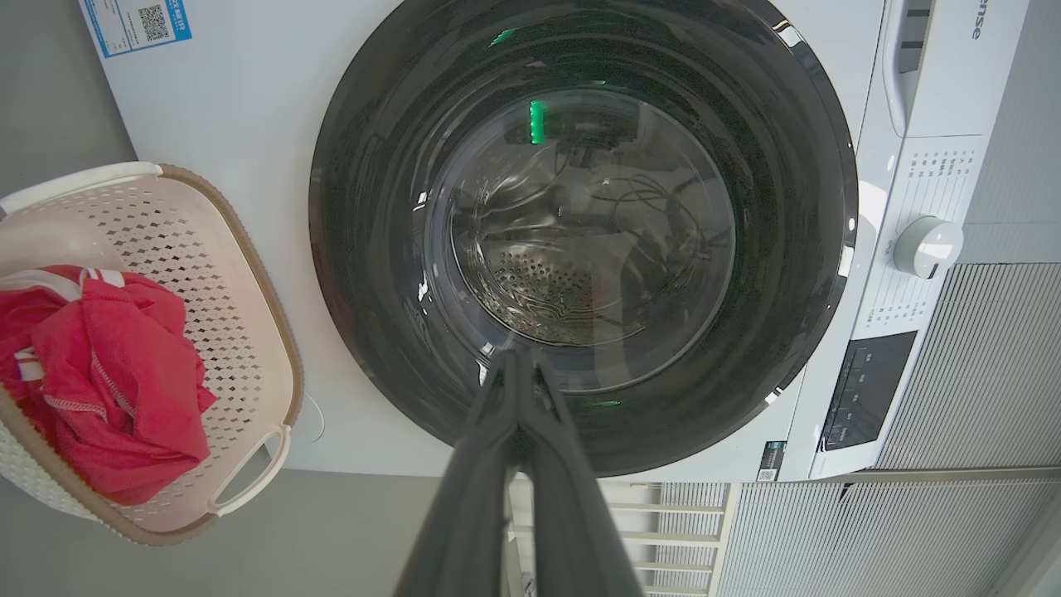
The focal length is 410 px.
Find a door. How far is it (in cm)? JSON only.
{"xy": [580, 232], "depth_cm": 36.7}
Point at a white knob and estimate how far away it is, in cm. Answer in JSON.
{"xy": [927, 245], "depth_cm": 31.5}
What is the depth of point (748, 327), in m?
0.34
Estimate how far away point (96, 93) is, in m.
0.34
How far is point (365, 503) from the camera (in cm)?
76.3
